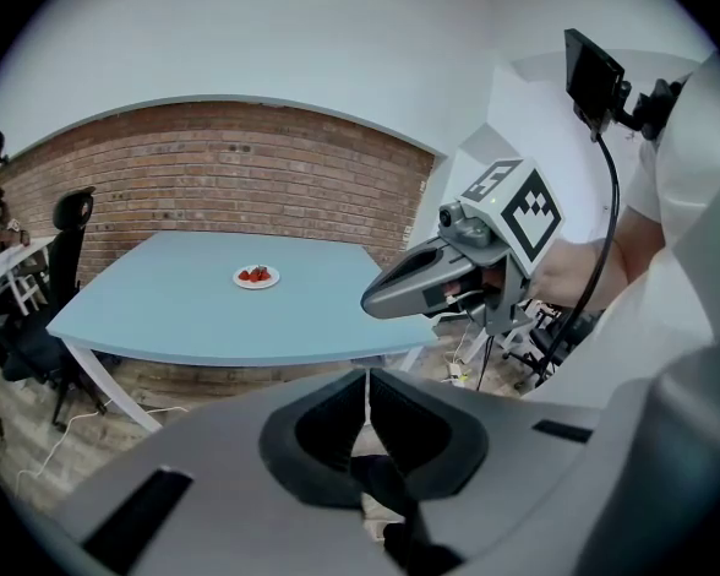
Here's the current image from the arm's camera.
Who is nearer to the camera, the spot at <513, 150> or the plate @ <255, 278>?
the plate @ <255, 278>
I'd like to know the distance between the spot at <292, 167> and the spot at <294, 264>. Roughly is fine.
522 mm
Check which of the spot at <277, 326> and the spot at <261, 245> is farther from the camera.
the spot at <261, 245>
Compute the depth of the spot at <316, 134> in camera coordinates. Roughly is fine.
749 mm
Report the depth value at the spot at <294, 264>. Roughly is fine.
732 mm
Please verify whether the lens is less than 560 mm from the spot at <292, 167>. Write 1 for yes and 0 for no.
0
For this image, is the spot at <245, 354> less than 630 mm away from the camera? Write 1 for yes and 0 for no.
1
